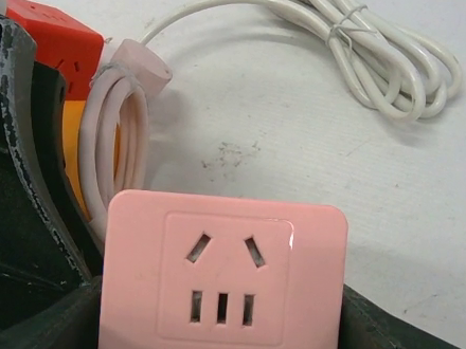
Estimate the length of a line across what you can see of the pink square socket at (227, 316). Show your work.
Actual size ≈ 5.5 cm
Opposite edges: (102, 307), (338, 325)
Apparent size = √((338 − 102)² + (325 − 307)²) = 237 px
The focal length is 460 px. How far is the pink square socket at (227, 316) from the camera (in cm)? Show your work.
Depth = focal length × actual size ÷ apparent size = 460 × 5.5 ÷ 237 = 10.7 cm
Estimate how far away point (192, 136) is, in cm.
30.5
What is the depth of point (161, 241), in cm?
10.6
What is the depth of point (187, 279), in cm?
10.6
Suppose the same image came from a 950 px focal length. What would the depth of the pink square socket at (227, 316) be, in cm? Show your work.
Depth = focal length × actual size ÷ apparent size = 950 × 5.5 ÷ 237 = 22.0 cm
